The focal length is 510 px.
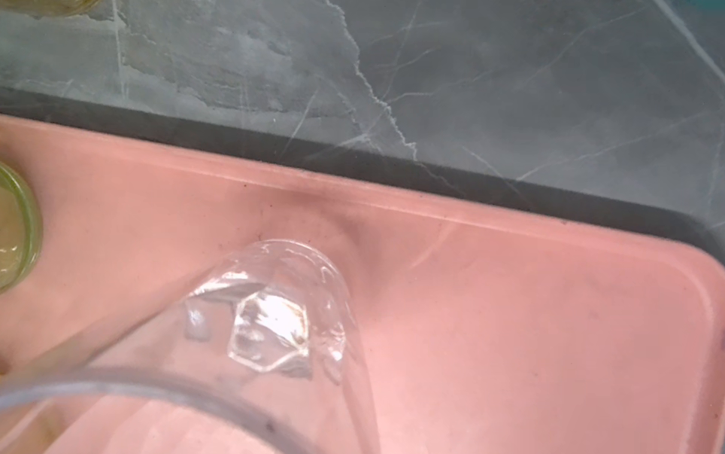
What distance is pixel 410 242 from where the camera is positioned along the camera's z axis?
21.9cm

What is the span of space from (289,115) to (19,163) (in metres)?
0.12

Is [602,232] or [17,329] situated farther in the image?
[17,329]

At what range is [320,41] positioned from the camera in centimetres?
21.7

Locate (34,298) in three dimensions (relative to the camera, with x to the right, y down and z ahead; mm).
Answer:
(-148, 30, 236)

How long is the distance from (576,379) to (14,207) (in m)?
0.25

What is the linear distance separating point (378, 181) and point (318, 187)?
0.03 m

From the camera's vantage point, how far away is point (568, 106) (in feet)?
0.69

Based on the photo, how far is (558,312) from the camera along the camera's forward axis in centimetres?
21.7

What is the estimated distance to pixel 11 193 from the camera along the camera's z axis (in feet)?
0.72

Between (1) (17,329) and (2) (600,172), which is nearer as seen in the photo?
(2) (600,172)

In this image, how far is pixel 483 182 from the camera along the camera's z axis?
8.58 inches

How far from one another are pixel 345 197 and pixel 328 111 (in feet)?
0.12

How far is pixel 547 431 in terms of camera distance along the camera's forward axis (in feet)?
0.73

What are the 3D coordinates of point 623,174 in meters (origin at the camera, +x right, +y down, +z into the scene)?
(0.112, -0.021, 0.213)

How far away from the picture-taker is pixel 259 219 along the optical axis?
223 mm

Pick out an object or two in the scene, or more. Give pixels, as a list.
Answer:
- clear glass (272, 312)
